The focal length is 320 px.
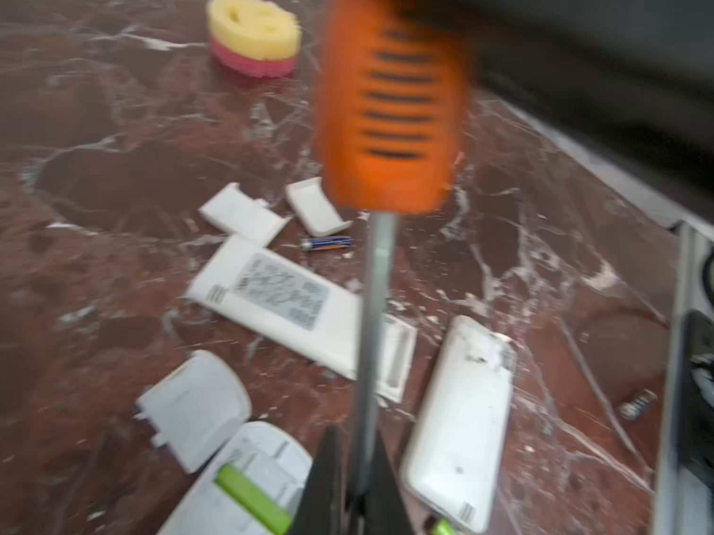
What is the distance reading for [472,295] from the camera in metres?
0.295

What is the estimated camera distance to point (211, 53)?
1.207 ft

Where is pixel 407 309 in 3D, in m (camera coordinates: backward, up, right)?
(-0.264, -0.033, 0.042)

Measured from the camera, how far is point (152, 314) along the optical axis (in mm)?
203

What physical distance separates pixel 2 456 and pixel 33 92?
269mm

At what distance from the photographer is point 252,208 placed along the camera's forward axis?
26.6 centimetres

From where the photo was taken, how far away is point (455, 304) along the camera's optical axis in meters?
0.283

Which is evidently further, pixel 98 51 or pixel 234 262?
pixel 98 51

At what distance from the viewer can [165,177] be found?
0.853 feet

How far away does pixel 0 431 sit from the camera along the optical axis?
6.08 inches

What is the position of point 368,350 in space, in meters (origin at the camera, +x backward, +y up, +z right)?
(-0.071, -0.017, 0.003)

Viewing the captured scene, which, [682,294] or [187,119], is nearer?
[187,119]

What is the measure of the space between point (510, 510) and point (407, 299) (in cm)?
14.8

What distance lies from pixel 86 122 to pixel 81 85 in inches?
1.95

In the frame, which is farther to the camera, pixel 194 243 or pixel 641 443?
pixel 641 443

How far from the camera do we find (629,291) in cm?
37.3

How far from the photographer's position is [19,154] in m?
0.232

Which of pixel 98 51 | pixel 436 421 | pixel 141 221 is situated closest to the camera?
pixel 436 421

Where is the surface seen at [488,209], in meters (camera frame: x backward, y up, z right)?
(-0.373, 0.063, 0.153)

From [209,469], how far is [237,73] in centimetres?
37.2

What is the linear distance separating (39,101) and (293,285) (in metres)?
0.263

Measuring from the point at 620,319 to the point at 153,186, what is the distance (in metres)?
0.465

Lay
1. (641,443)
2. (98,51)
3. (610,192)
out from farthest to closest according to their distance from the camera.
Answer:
(610,192)
(98,51)
(641,443)
